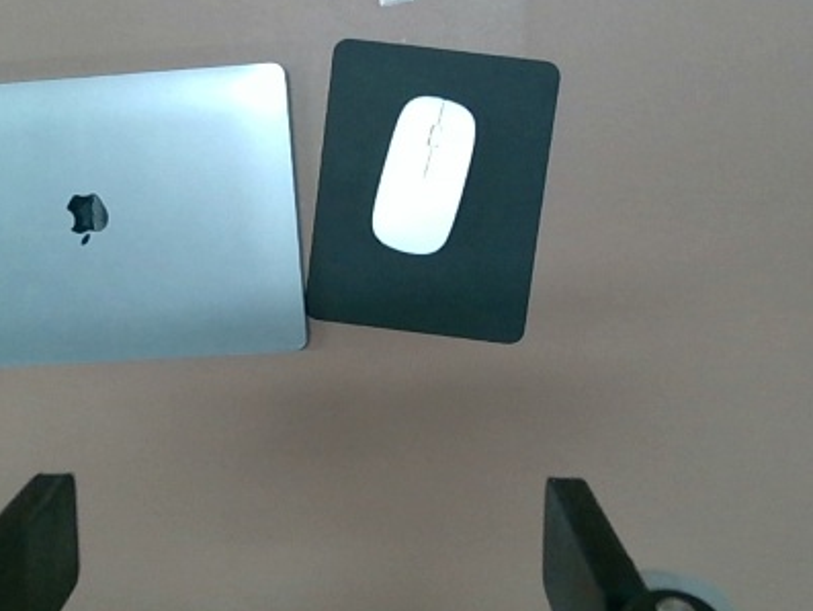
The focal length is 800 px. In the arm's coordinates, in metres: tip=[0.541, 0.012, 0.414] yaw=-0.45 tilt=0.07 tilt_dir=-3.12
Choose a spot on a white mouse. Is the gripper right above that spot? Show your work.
White mouse: at (422, 181)
Spot straight below the gripper: (386, 212)
Error right in the image: about 0.026 m
Error up in the image: about 0.022 m
Image right, in the arm's axes = (cos(yaw), sin(yaw)) = (cos(-0.45), sin(-0.45)) = (0.900, -0.435)
Image up, in the arm's axes = (-sin(yaw), cos(yaw)) = (0.435, 0.900)
Move = error right * image right + error up * image up = 0.026 * (0.900, -0.435) + 0.022 * (0.435, 0.900) = (0.033, 0.008) m
New position = tip + move = (0.541, 0.012) + (0.033, 0.008) = (0.574, 0.020) m
Distance to move = sqrt(0.033^2 + 0.008^2) = 0.034 m
Lined up (within 0.02 m)? 0.034 >= 0.02, so no
